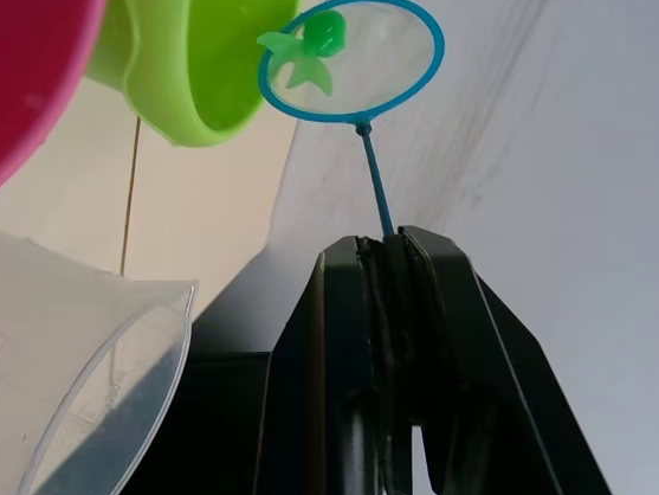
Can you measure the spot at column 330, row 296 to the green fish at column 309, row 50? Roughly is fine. 149 mm
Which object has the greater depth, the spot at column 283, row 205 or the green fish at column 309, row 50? The spot at column 283, row 205
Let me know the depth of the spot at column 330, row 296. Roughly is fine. 69 mm
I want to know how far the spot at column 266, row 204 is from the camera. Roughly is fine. 664 mm
